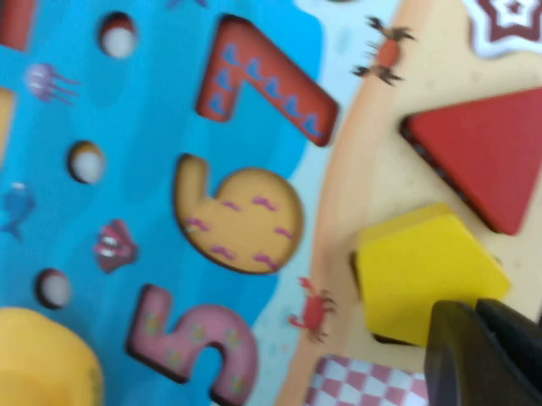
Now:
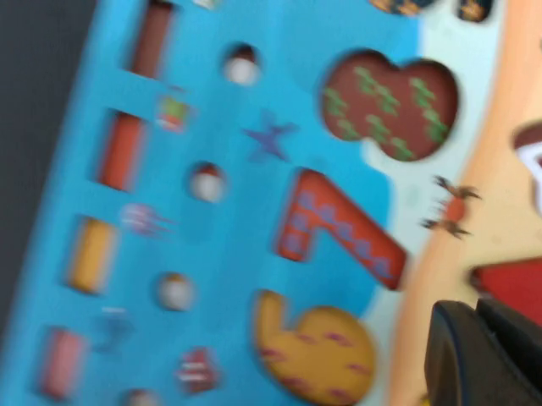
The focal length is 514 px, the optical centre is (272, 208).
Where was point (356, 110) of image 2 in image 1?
out of view
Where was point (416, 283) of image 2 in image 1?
[346, 138]
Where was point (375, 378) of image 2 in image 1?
[303, 241]
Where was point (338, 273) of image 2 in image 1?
[264, 132]
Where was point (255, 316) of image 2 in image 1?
[176, 184]
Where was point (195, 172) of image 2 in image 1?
[106, 25]
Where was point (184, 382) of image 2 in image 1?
[101, 258]
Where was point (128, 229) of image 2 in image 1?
[31, 94]
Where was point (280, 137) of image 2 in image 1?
out of view
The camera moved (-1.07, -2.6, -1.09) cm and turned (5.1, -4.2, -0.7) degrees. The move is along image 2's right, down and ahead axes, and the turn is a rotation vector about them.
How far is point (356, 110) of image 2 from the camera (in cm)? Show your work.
Same point in image 1: out of view, so can't triangulate
Estimated depth ≈ 14.5 cm
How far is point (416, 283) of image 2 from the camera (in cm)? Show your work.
Same point in image 1: (346, 138)
Lens distortion: small
Corrected for the turn = (346, 138) rotated by (-5.1, 4.2, 0.7) degrees = (385, 185)
Shift in y = 185 - 283 = -98 px
Pixels from centre = 185 - 208 = -23 px
Depth = (focal length * move down - pixels from centre * move ahead) / shift = (514 * (-2.6) - (-23) * (-1.09)) / (-98) = (-1336.4 - 25.07) / (-98) = -1361.47 / (-98) = 13.9 cm
